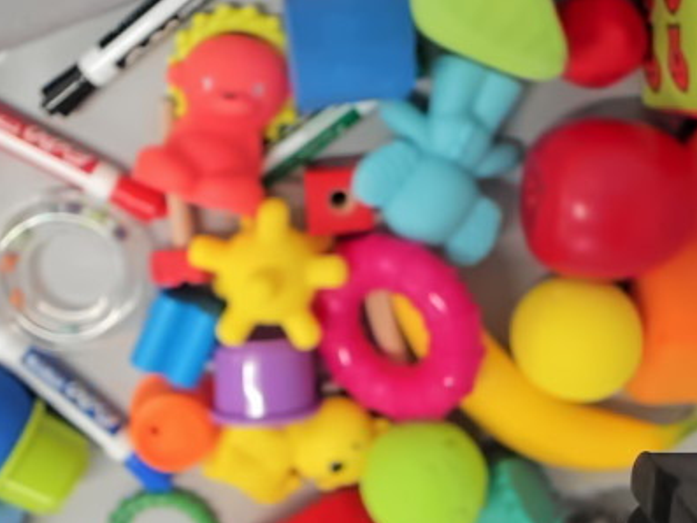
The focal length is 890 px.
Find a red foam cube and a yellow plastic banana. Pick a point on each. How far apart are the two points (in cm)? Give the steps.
Red foam cube: at (332, 209), depth ~ 42.2 cm
Yellow plastic banana: at (574, 437), depth ~ 45.1 cm
Difference across the image ~ 16.8 cm
Depth difference = 45.1 - 42.2 = 2.9 cm
Straight-line distance = sqrt(difference across the image**2 + depth difference**2) = sqrt(16.8**2 + 2.9**2) = 17.0 cm
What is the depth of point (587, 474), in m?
0.50
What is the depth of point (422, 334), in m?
0.43
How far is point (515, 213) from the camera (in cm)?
45.3
